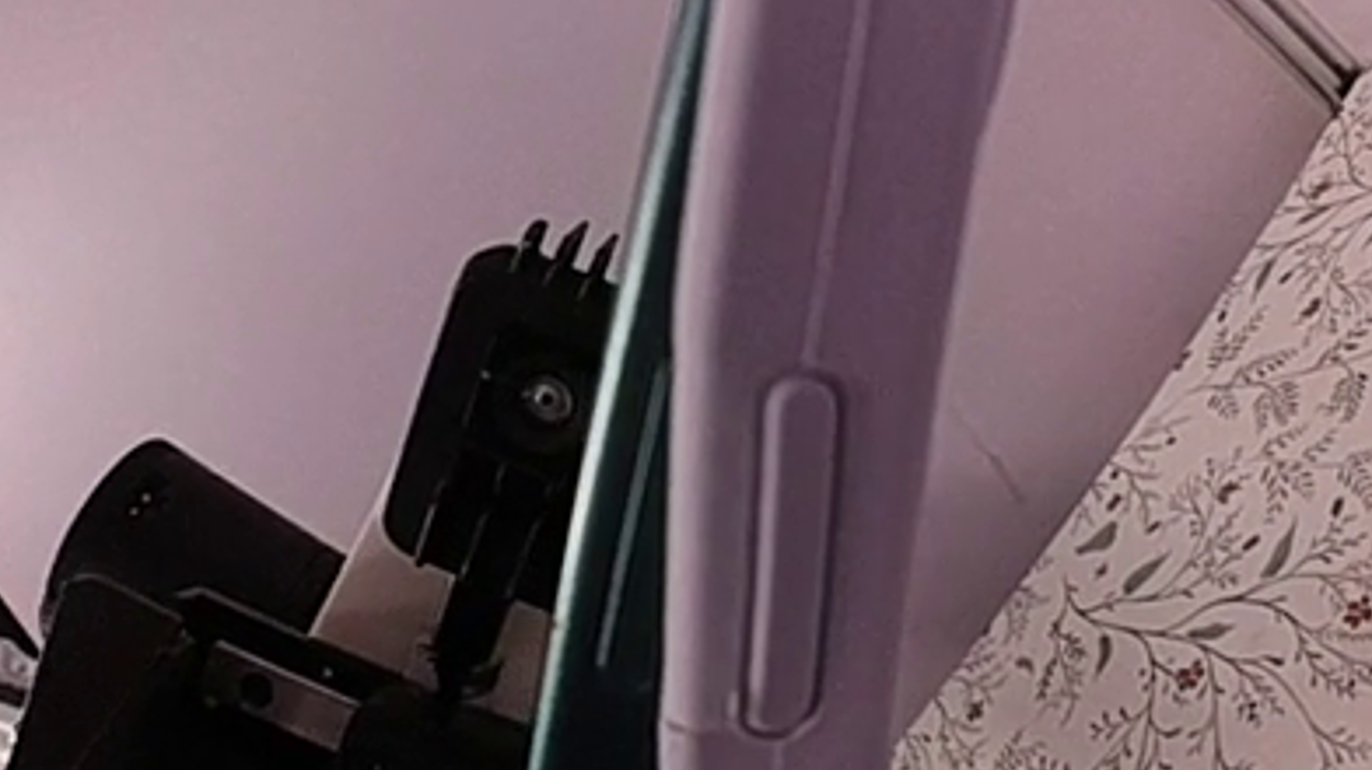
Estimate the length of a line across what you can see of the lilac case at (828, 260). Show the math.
Actual span ≈ 1.1 cm
Endpoints: (685, 240), (952, 278)
Apparent span = √((952 − 685)² + (278 − 240)²) = 270 px
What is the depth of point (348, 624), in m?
0.191
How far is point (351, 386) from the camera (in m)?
0.664
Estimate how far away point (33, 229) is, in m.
0.621
